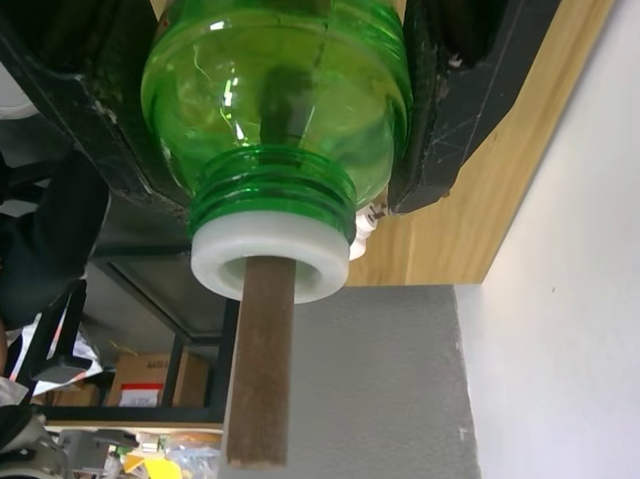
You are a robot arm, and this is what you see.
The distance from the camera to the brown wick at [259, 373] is fifty-nine millimetres.
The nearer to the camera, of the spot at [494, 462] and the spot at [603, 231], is the spot at [603, 231].
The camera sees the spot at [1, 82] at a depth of two hundred ninety-one millimetres.
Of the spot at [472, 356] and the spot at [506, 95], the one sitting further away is the spot at [472, 356].
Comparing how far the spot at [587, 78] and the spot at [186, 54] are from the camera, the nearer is the spot at [186, 54].
